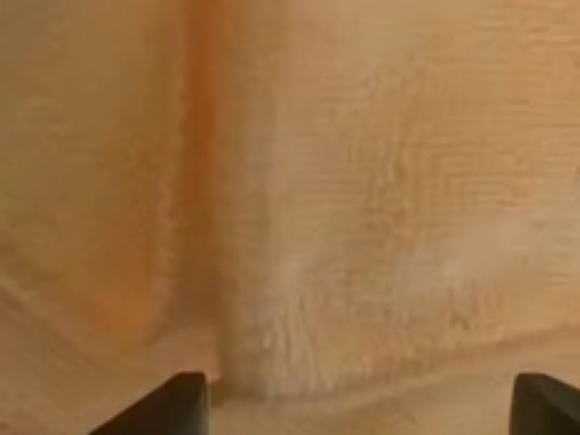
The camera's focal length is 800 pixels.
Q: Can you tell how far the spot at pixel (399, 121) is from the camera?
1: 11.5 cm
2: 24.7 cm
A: 1
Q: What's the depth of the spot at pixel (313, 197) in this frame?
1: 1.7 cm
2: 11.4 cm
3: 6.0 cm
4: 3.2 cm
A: 2
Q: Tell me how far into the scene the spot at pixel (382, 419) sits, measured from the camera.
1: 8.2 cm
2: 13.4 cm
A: 2
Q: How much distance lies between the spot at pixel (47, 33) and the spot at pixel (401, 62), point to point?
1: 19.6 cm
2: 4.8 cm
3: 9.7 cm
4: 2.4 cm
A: 2
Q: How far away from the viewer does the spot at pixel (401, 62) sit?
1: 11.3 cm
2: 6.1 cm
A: 1
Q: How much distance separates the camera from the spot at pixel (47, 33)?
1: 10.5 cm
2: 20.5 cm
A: 1
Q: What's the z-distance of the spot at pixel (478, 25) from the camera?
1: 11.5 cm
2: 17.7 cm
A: 1
